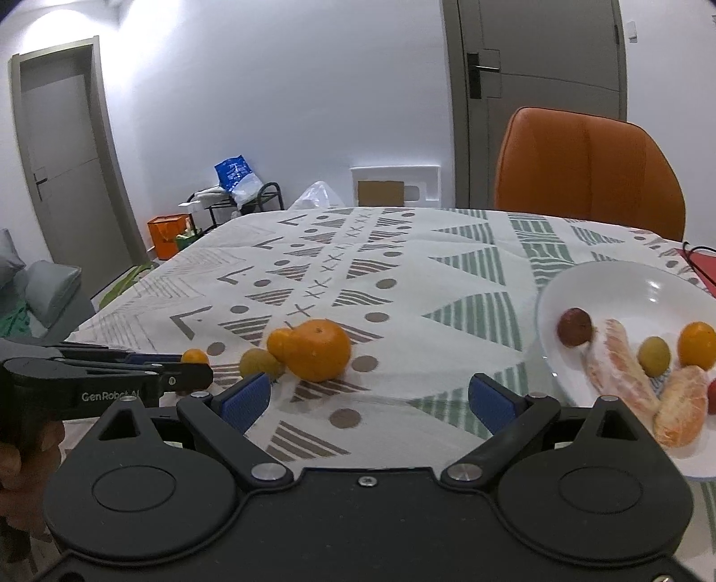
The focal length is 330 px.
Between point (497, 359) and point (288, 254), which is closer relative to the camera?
point (497, 359)

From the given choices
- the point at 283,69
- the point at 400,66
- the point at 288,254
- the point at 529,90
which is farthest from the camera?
the point at 283,69

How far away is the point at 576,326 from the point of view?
0.191 meters

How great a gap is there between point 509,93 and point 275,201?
1439mm

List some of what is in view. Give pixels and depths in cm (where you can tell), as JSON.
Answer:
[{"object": "yellow-green fruit", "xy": [654, 356]}, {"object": "orange chair", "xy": [586, 175], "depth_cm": 58.6}, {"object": "big orange", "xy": [319, 350], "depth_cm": 20.3}, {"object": "dark red fruit", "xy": [575, 327], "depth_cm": 19.1}, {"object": "white plate", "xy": [627, 287], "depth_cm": 21.9}, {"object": "black cable", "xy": [687, 258]}]

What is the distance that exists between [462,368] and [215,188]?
202.0 centimetres

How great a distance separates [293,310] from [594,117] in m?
0.791

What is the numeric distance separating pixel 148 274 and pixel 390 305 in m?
0.358

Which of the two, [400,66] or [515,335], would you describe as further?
[400,66]

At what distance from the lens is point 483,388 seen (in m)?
0.115

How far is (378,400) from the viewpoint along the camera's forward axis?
0.200 meters

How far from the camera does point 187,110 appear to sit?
68.87 inches

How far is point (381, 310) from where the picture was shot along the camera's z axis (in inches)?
10.76

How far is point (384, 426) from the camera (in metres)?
0.183

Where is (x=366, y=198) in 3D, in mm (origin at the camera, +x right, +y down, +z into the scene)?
(-10, -512, 1711)

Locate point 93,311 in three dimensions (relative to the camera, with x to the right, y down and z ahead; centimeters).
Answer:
(-132.4, 7.6, 120.5)

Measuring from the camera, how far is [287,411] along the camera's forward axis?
0.199 metres

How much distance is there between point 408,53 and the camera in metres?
1.288
